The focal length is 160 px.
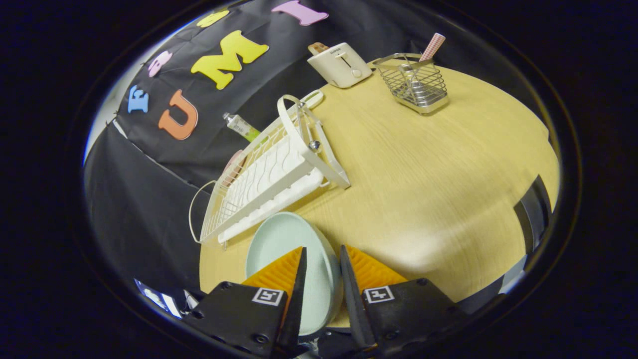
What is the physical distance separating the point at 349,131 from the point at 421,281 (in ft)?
0.917

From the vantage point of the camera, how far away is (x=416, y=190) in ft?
0.498

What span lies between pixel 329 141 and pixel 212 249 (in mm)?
531

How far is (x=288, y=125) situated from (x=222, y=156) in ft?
3.042

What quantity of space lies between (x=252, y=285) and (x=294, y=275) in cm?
3.1

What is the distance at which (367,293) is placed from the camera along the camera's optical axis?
0.202 feet

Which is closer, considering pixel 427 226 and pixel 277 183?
pixel 427 226

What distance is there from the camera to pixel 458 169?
0.420 feet

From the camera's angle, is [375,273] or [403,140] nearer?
[375,273]

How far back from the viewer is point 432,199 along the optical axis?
0.443ft

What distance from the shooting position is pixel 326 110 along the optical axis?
1.278 ft

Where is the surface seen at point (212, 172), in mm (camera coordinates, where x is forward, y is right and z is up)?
(908, -771, 89)

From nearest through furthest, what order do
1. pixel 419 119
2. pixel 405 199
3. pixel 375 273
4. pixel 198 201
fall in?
pixel 375 273, pixel 405 199, pixel 419 119, pixel 198 201

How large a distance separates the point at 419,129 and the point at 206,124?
95.6 cm

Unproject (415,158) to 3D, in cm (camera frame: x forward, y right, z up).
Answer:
(17.1, 11.2, 3.5)

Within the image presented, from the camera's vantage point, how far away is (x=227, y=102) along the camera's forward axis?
1.949 feet

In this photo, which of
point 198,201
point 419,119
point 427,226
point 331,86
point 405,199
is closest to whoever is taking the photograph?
point 427,226

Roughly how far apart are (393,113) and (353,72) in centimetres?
23.9

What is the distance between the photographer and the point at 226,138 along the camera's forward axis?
0.756 m

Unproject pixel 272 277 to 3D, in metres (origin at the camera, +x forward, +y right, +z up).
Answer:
(0.087, -0.035, -0.074)

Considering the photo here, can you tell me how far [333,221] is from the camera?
7.62 inches

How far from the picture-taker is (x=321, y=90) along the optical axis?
55.0cm

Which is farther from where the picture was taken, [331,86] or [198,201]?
[198,201]
